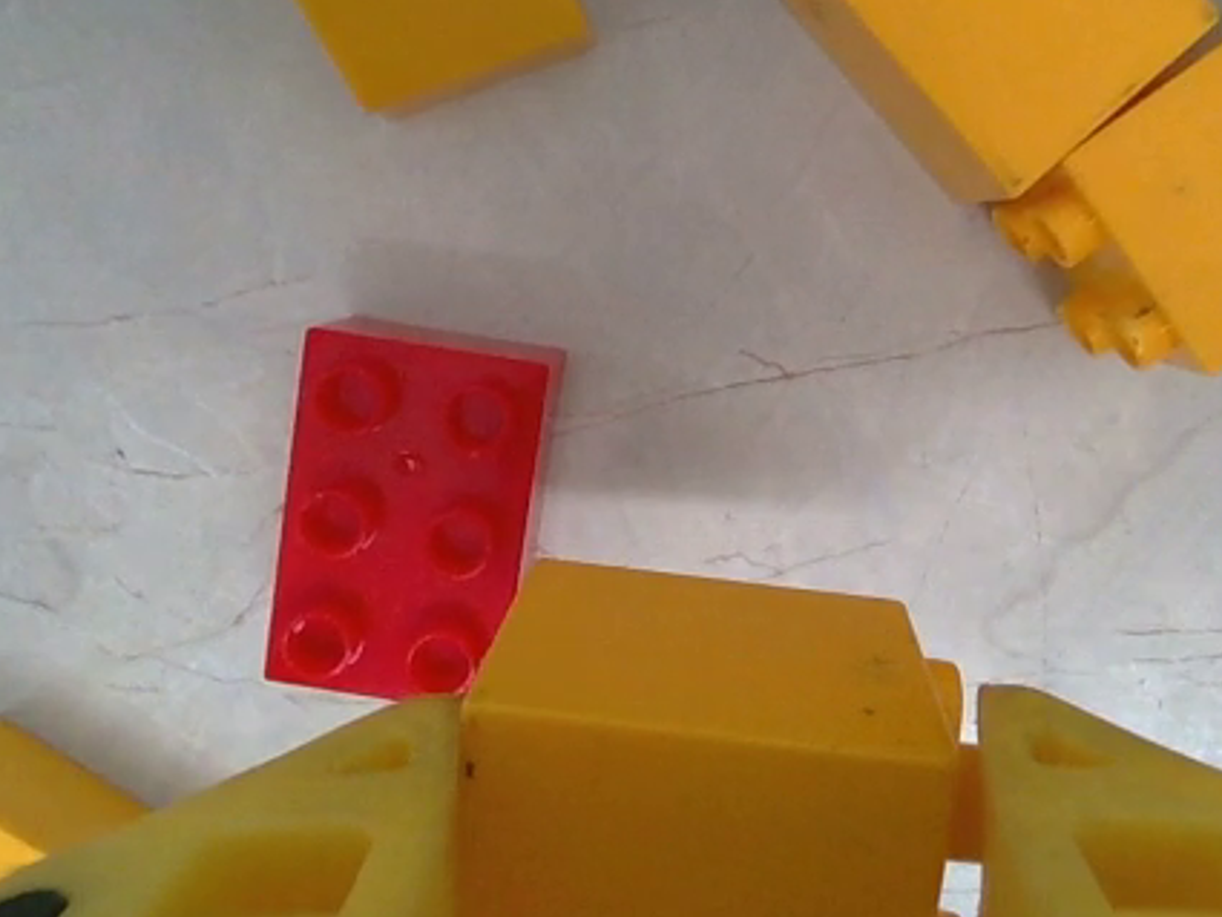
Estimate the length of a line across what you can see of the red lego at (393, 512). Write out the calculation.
True size: about 3.2 cm
Edge pixels: (286, 496), (531, 533)
Size in the image = sqrt((531 - 286)^2 + (533 - 496)^2) = 248 px
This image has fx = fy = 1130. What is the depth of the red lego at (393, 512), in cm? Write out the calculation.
Depth = focal length * true size / size in the image = 1130 * 3.2 / 248 = 14.6 cm
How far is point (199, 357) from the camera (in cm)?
16.3
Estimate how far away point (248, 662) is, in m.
0.168
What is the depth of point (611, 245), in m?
0.162
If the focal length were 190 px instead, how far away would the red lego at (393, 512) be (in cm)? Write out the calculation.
Depth = focal length * true size / size in the image = 190 * 3.2 / 248 = 2.5 cm
